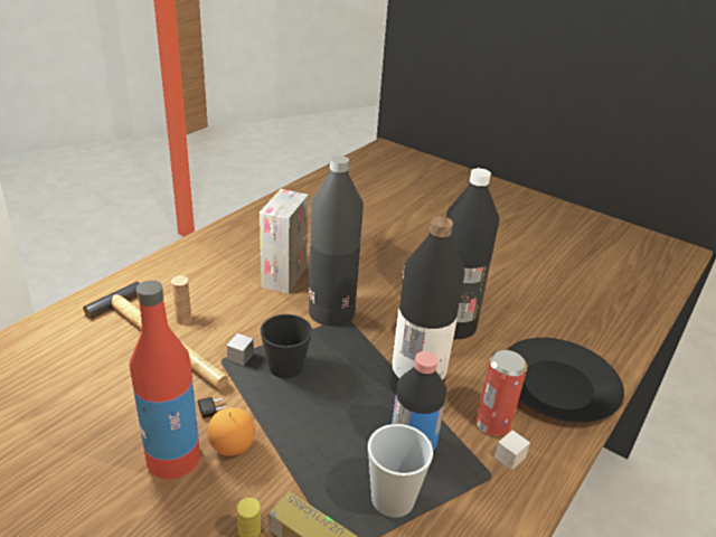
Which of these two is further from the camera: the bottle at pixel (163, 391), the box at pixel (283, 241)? box
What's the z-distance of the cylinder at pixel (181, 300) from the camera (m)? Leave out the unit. 1.159
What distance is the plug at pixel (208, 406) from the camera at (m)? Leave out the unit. 1.013
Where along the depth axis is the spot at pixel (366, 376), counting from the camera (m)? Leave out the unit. 1.108
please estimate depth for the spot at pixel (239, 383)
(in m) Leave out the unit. 1.075
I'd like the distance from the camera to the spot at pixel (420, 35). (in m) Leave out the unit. 1.727
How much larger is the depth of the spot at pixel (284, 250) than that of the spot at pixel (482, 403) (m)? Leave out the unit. 0.229
